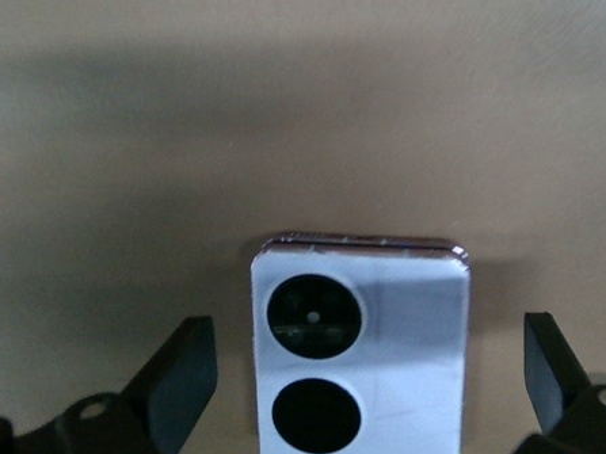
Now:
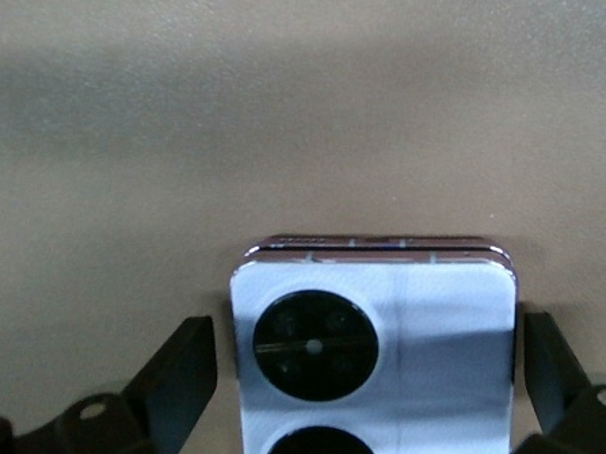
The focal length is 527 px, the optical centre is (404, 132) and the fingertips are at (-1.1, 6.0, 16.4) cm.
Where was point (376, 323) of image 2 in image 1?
[360, 302]
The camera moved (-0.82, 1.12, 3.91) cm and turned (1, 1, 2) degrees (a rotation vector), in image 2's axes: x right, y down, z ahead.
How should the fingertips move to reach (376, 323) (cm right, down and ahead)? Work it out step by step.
In image 1: (360, 302)
Lens distortion: small, but the parallax is too slight for a reliable depth
Depth by eye ≈ 12.9 cm
Right of the camera = (x − centre x) × depth / focal length = (376 − 404) × 12.9 / 527 = -0.7 cm
Down from the camera = (y − centre y) × depth / focal length = (323 − 132) × 12.9 / 527 = 4.7 cm
From the fingertips = (right, down, depth) − fingertips = (-0.7, 4.7, 12.9) − (-1.1, 6.0, 16.4) = (0.4, -1.3, -3.5) cm
Between the fingers? maybe
